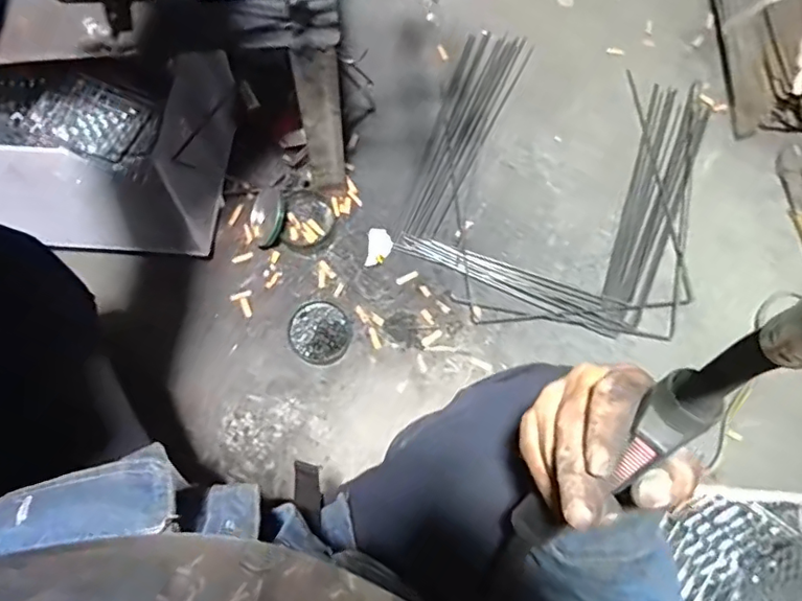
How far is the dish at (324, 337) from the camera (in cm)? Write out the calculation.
Opposite edges: (287, 333), (353, 333)
Physical size ≈ 10.1 cm
Size in the image = 353 − 287 = 66 px
Focal length ≈ 590 px
Depth = focal length × physical size / size in the image = 590 × 10.1 / 66 = 90.3 cm
